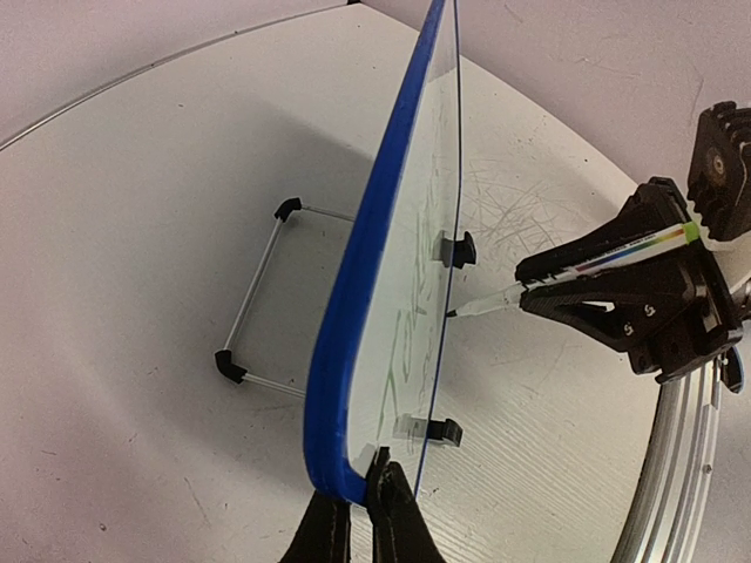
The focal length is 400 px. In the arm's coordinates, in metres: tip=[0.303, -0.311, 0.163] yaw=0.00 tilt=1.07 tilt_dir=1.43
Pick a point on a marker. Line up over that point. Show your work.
Marker: at (674, 237)
Spot straight below the gripper: (302, 499)
Offset right in the picture ≈ 0.135 m
Offset up in the picture ≈ 0.085 m
Picture right, in the arm's axes = (cos(yaw), sin(yaw)) = (cos(0.00), sin(0.00)) = (1.000, 0.000)
Picture up, in the arm's axes = (-sin(yaw), cos(yaw)) = (0.000, 1.000)
Move = offset right * picture right + offset up * picture up = 0.135 * (1.000, 0.000) + 0.085 * (0.000, 1.000) = (0.135, 0.085) m
Target = tip + move = (0.303, -0.311) + (0.135, 0.085) = (0.438, -0.226) m
Length of the move = sqrt(0.135^2 + 0.085^2) = 0.160 m
Lined up to begin with (within 0.02 m)? 0.160 >= 0.02, so no
